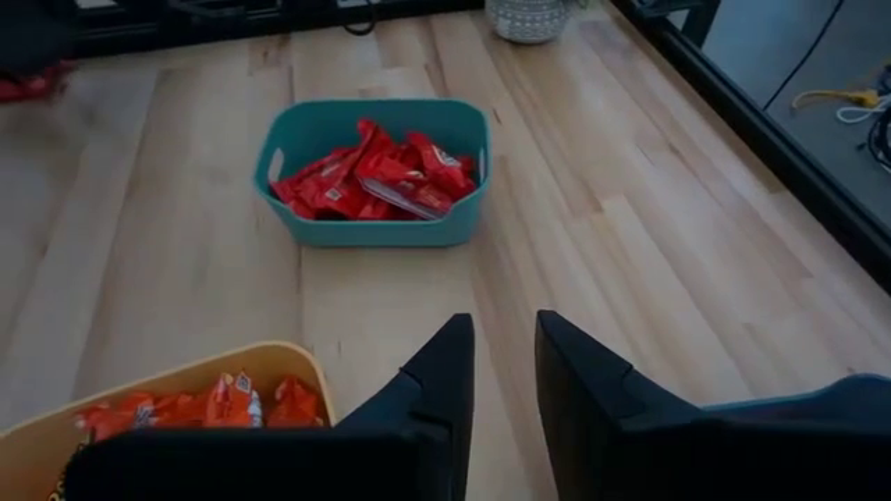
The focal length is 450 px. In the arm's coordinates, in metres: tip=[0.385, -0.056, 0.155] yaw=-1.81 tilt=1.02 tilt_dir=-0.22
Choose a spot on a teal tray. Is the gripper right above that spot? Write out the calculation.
Teal tray: pixel (371, 209)
Where the gripper would land: (478, 477)
Gap right in the image ≈ -0.068 m
Gap up in the image ≈ 0.158 m
Image right, in the arm's axes = (cos(yaw), sin(yaw)) = (cos(-1.81), sin(-1.81)) = (-0.237, -0.972)
Image up, in the arm's axes = (-sin(yaw), cos(yaw)) = (0.972, -0.237)
Move = gap right * image right + gap up * image up = -0.068 * (-0.237, -0.972) + 0.158 * (0.972, -0.237) = (0.170, 0.029) m
New position = tip + move = (0.385, -0.056) + (0.170, 0.029) = (0.555, -0.027) m
Length of the move = sqrt(0.170^2 + 0.029^2) = 0.172 m
Lined up (within 0.02 m)? 0.172 >= 0.02, so no
